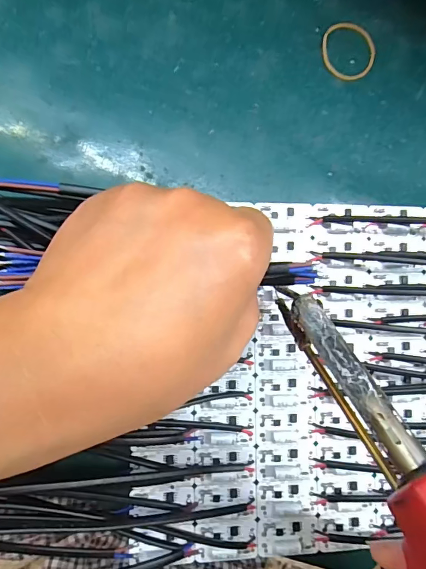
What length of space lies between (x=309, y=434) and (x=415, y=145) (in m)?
0.188

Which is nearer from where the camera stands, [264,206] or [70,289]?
[70,289]

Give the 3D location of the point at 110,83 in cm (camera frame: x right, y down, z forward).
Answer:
(-5.9, -11.5, 22.2)

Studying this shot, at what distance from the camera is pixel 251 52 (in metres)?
0.234

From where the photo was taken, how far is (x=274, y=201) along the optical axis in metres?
0.228

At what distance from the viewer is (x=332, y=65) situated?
237 mm

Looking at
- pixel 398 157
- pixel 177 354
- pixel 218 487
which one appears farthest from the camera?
pixel 398 157

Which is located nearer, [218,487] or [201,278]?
[201,278]

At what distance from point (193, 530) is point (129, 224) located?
0.571ft

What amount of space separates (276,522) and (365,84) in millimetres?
265

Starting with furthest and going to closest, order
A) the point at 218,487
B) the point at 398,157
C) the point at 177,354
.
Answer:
the point at 398,157
the point at 218,487
the point at 177,354

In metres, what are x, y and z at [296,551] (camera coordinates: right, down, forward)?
(0.045, 0.144, 0.210)

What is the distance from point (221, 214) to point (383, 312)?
0.145 meters

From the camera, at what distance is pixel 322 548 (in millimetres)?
218

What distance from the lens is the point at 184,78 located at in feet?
0.745

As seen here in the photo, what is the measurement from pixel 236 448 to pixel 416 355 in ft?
0.394

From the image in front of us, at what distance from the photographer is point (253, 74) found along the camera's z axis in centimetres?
23.3

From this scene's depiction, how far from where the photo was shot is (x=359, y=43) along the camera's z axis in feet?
0.786

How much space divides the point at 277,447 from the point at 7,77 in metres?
0.255

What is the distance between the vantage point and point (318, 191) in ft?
0.761

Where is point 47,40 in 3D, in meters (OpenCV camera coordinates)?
(-0.093, -0.137, 0.218)

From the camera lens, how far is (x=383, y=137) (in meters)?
0.240

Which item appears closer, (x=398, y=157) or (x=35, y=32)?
(x=35, y=32)
